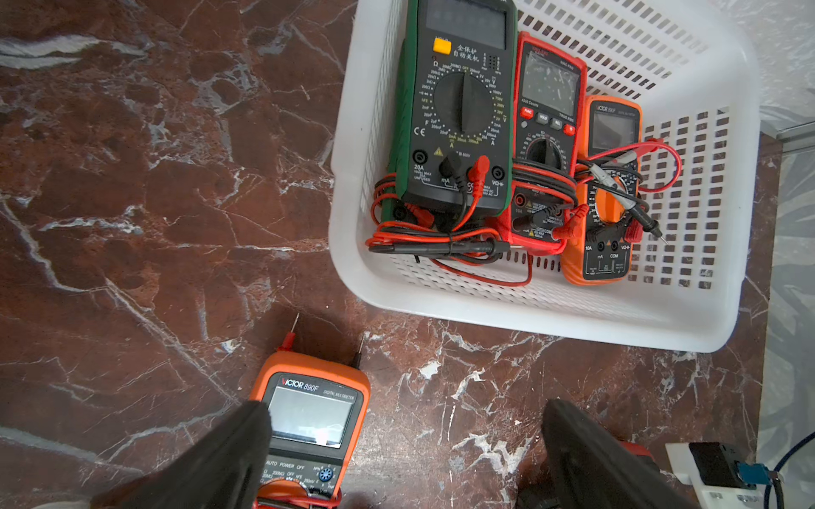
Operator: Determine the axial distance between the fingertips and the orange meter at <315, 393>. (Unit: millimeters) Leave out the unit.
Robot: 76
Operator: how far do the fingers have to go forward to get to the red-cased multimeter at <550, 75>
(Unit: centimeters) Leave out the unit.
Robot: 22.7
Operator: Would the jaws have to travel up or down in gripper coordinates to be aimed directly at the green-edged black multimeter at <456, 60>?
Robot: up
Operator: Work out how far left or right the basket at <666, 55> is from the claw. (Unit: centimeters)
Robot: right by 24.1
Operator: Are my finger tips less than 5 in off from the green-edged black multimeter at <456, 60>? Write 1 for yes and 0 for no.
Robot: 0
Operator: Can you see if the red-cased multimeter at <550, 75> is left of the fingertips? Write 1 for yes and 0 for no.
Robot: 0
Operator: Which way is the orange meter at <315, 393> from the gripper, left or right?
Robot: left
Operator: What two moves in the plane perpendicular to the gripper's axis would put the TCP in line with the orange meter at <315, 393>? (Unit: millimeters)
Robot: left by 64 / down by 86
